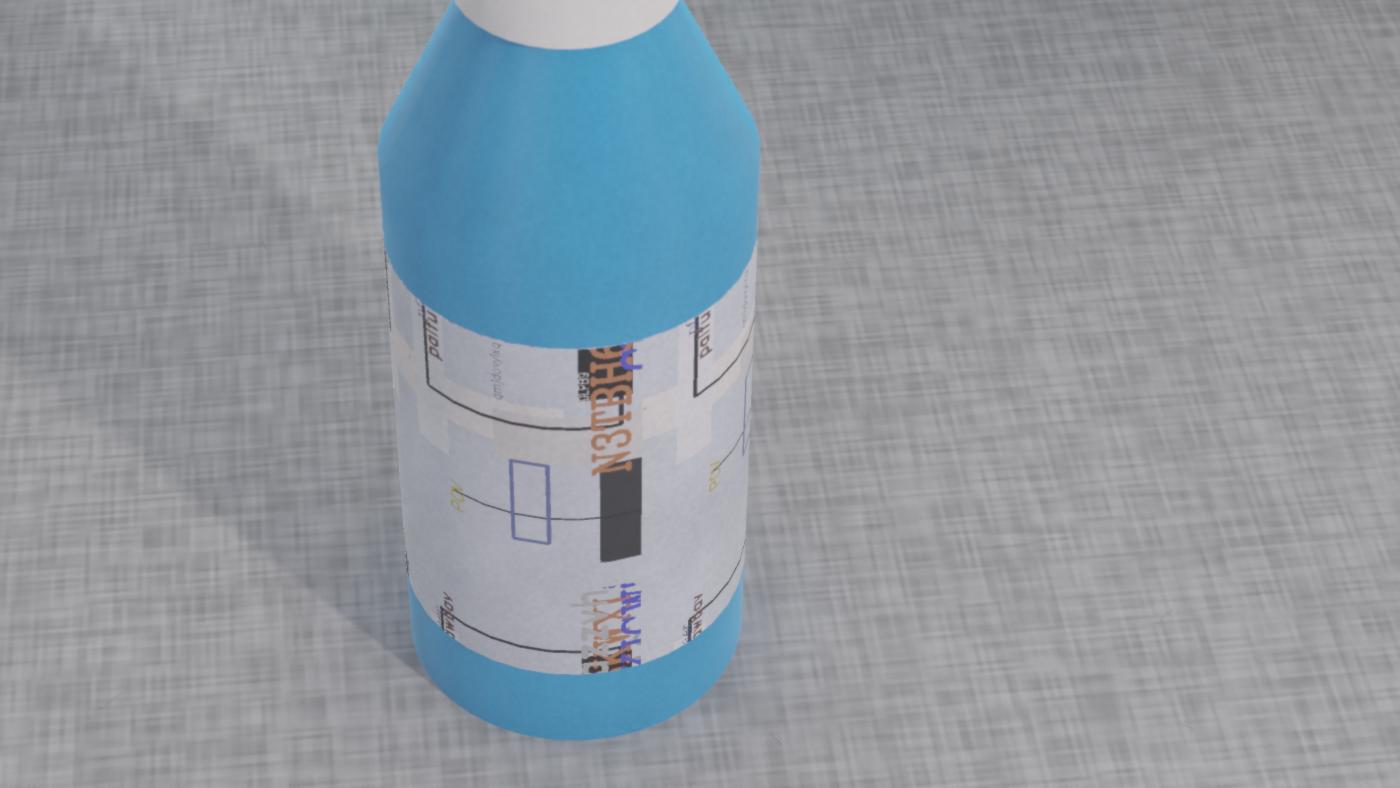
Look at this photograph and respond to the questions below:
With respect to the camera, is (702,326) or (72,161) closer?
(702,326)

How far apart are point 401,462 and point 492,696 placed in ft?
0.127

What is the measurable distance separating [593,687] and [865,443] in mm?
77

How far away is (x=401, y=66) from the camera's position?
572mm

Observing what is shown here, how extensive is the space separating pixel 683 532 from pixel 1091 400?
4.12 inches

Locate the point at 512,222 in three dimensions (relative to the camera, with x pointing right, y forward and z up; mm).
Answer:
(-24, 390, 22)

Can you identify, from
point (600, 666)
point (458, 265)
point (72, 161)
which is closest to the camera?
point (458, 265)

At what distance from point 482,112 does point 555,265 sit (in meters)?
0.021

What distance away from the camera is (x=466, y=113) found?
15.32 inches

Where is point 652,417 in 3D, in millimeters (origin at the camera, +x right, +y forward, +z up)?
(-6, 413, -3)

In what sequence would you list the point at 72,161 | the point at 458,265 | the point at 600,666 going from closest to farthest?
the point at 458,265 → the point at 600,666 → the point at 72,161

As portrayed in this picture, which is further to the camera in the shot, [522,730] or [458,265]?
[522,730]

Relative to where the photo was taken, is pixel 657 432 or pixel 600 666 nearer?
pixel 657 432

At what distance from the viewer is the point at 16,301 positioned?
523mm

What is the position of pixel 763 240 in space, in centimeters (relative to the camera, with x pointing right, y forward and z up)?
(1.1, 53.8, 2.7)

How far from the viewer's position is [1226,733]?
1.504 ft

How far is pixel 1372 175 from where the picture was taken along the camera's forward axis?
21.81 inches

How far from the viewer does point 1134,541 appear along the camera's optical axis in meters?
0.487

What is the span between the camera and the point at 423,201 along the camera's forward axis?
15.59 inches

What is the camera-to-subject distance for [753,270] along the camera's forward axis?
1.371 feet

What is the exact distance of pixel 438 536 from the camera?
43.6cm

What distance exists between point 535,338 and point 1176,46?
22.1cm

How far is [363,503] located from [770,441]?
2.64 inches
